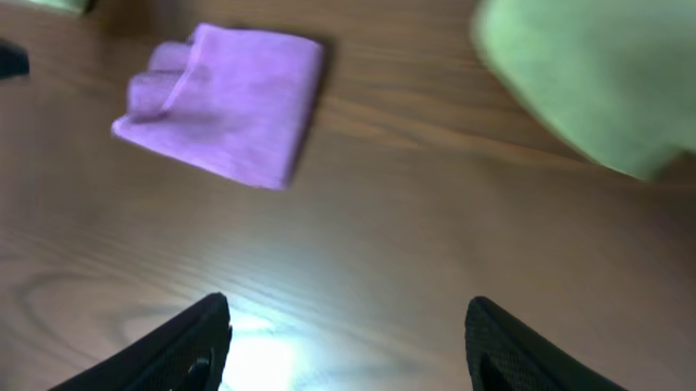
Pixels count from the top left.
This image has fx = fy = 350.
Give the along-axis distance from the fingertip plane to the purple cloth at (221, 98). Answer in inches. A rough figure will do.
Estimated 10 in.

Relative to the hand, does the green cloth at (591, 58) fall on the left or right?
The green cloth at (591, 58)? right.

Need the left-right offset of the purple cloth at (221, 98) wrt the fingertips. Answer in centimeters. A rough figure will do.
Approximately 11 cm to the left.

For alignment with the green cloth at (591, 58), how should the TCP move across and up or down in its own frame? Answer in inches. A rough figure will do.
Move the gripper 8 in to the right and 2 in up.

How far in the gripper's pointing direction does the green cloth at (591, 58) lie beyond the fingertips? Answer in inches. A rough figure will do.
Approximately 9 in.

